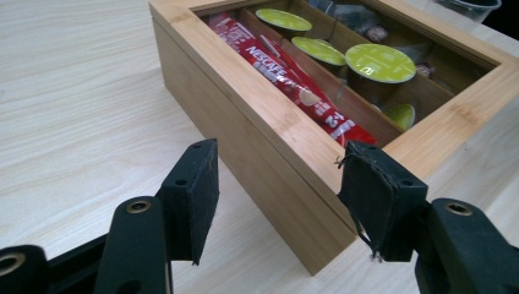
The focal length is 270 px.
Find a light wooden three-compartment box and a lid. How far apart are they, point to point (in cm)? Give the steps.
Light wooden three-compartment box: pixel (279, 153), depth: about 14.5 cm
Lid: pixel (375, 60), depth: about 20.5 cm
Gap in the image plane: about 10.6 cm
Depth gap = 20.5 - 14.5 = 6.0 cm
Straight-line distance = sqrt(gap in the image plane^2 + depth gap^2) = sqrt(10.6^2 + 6.0^2) = 12.2 cm
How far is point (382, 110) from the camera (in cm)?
21.8
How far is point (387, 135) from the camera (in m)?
0.174
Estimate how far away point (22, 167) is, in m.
0.204
